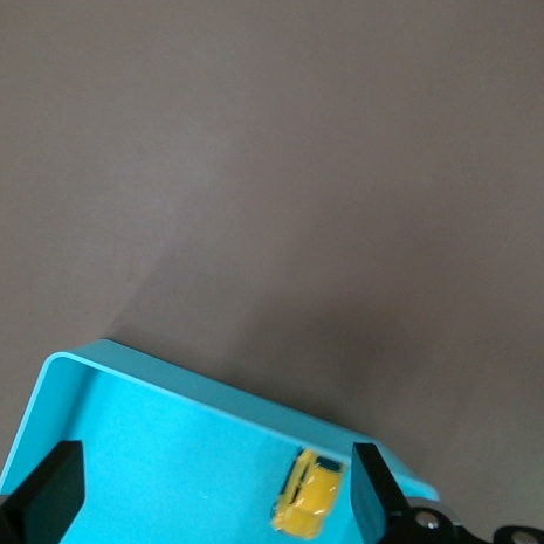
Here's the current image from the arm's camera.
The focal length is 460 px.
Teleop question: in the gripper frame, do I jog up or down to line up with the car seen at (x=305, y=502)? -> Down.
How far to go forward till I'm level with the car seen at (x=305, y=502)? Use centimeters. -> 22.7 cm.
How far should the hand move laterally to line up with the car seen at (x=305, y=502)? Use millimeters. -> Right 62 mm.
